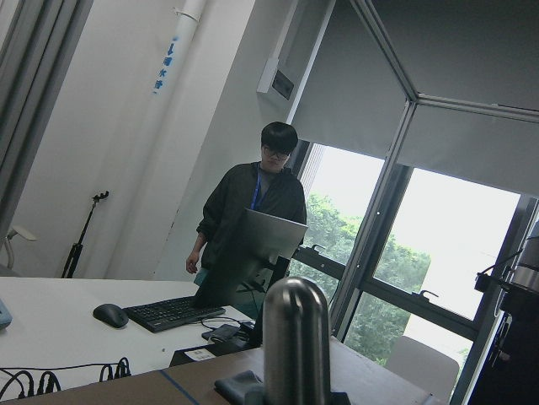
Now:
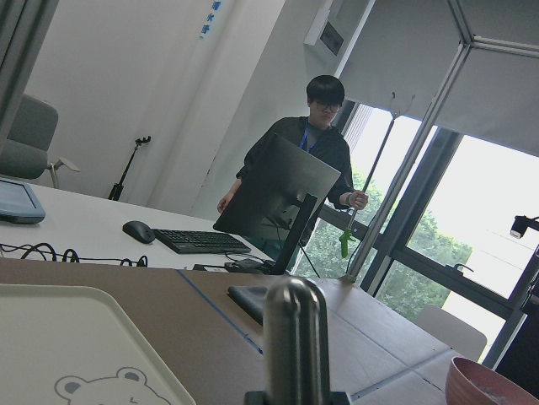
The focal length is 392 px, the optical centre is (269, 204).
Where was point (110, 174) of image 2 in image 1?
[68, 234]
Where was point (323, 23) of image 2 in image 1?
[274, 71]
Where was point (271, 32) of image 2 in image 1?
[224, 85]
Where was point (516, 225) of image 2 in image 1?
[479, 284]
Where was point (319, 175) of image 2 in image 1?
[289, 235]
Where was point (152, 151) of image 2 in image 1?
[111, 206]
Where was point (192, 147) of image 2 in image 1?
[153, 200]
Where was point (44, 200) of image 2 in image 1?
[8, 299]
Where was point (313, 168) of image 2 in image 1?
[282, 229]
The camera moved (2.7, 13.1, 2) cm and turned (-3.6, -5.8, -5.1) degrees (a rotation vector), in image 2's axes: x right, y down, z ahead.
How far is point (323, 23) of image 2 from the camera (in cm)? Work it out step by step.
In image 1: (274, 71)
Lens distortion: small
Without the rotation = (274, 71) rotated by (3.6, 5.8, 5.1) degrees = (328, 45)
Shift in y = 45 - 23 = 22 px
Pixels from centre = 45 - 204 = -159 px
Depth = (focal length · move down - pixels from centre · move ahead) / shift = (392 · 13.1 - (-159) · 2) / 22 = (5135.2 - (-318)) / 22 = 5453.2 / 22 = 247.9 cm
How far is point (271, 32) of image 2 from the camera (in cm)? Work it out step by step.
In image 1: (224, 85)
Lens distortion: small
Without the rotation = (224, 85) rotated by (3.6, 5.8, 5.1) degrees = (275, 56)
Shift in y = 56 - 32 = 24 px
Pixels from centre = 56 - 204 = -148 px
Depth = (focal length · move down - pixels from centre · move ahead) / shift = (392 · 13.1 - (-148) · 2) / 24 = (5135.2 - (-296)) / 24 = 5431.2 / 24 = 226.3 cm
